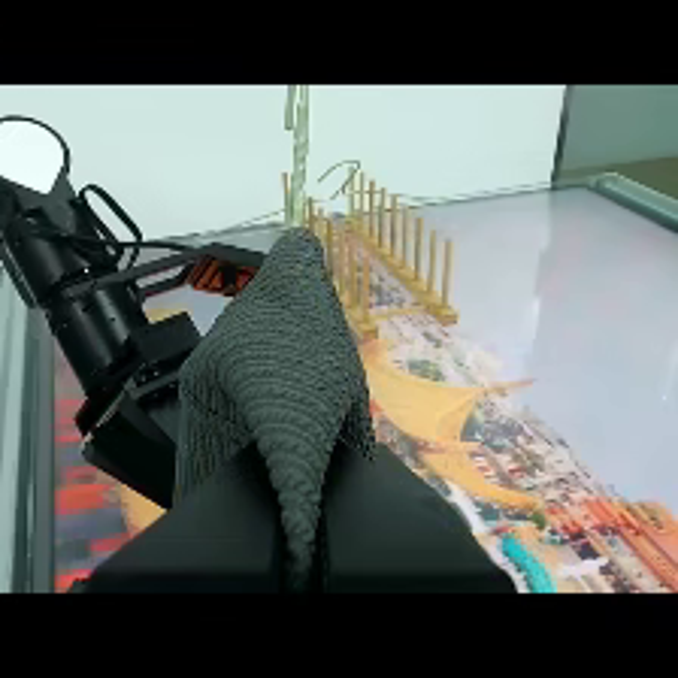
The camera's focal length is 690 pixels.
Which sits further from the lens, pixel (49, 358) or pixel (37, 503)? Pixel (49, 358)
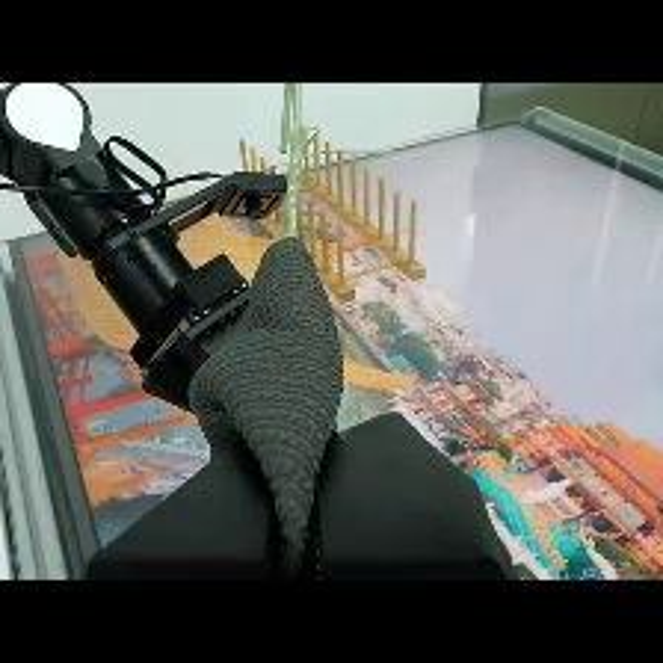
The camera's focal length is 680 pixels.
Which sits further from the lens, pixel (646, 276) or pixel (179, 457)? Pixel (646, 276)
